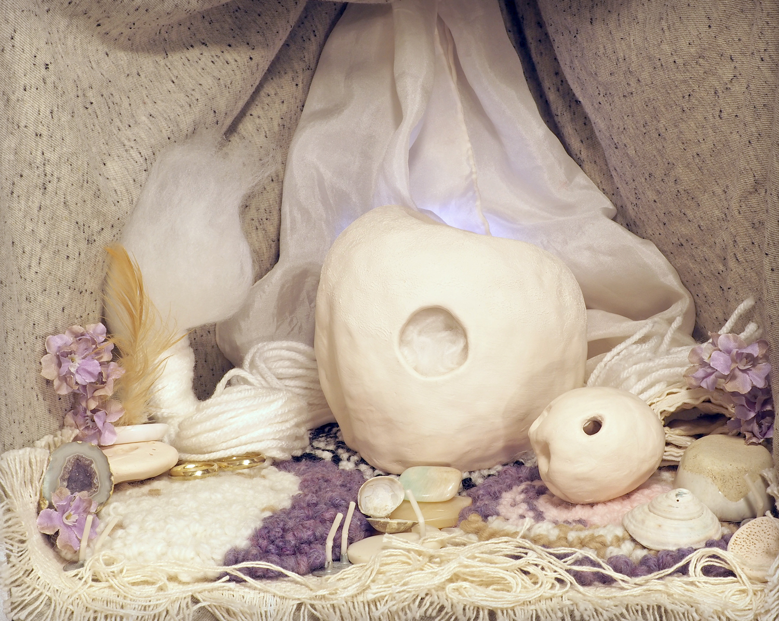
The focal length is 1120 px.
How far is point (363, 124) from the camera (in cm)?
76.3
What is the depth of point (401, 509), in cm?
59.4
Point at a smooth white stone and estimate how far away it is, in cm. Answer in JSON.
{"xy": [726, 476], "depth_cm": 58.0}
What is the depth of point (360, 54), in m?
0.78
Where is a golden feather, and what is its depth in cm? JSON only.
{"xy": [135, 333], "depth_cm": 65.1}
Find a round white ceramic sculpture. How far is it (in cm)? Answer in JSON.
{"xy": [443, 341], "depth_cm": 63.0}
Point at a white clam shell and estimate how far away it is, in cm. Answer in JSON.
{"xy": [672, 522], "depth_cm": 55.4}
